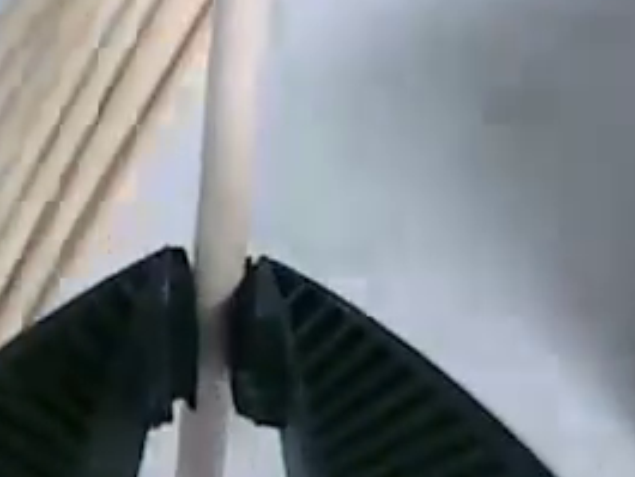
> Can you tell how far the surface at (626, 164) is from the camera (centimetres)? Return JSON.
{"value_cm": 24.9}
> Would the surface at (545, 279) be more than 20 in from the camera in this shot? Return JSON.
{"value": false}
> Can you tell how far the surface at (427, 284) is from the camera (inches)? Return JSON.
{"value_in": 9.8}
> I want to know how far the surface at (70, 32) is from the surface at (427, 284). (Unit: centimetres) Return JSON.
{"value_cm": 10.0}
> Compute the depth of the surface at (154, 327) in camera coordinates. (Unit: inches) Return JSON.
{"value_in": 4.7}
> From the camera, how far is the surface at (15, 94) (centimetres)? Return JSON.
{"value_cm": 24.4}
